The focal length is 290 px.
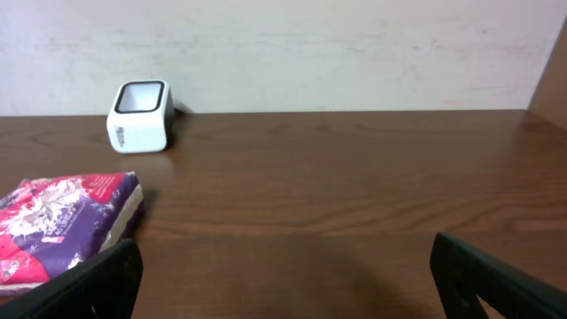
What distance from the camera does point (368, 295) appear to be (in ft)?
0.835

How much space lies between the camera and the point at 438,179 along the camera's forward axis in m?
0.401

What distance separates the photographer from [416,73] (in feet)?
1.891

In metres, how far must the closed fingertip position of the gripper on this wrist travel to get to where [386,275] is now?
0.217

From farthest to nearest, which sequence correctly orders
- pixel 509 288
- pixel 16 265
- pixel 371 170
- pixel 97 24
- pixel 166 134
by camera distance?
pixel 97 24, pixel 166 134, pixel 371 170, pixel 16 265, pixel 509 288

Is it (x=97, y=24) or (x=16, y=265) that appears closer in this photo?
(x=16, y=265)

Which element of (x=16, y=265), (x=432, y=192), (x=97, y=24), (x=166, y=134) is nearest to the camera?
(x=16, y=265)

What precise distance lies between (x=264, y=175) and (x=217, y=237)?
0.406 feet

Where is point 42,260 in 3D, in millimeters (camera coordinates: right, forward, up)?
(-190, 227, -81)

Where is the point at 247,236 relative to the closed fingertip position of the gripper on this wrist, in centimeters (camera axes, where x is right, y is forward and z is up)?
(-3.6, 22.3, -5.1)

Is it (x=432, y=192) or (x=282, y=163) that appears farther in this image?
(x=282, y=163)

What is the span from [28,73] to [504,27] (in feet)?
3.037

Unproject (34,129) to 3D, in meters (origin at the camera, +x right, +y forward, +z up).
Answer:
(-0.480, 0.553, 0.055)

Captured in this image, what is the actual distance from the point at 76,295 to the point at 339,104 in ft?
1.927

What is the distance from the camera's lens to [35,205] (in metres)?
0.275

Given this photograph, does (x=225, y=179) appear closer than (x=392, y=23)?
Yes

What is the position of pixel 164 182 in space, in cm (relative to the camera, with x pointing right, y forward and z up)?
(-16.5, 40.5, -3.4)

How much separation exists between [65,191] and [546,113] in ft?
2.676

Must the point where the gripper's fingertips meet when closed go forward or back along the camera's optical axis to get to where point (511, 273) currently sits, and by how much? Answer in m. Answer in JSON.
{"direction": "back", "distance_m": 0.030}

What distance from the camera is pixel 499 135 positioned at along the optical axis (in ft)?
1.681

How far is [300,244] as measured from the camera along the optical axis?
0.306 meters

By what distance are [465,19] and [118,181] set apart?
63.0 centimetres

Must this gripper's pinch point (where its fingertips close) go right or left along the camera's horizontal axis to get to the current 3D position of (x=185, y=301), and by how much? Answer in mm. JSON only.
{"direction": "left", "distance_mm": 84}

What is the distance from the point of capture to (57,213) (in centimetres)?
26.6

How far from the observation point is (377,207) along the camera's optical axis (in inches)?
13.87

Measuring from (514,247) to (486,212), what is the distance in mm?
54

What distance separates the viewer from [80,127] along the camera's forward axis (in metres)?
0.562
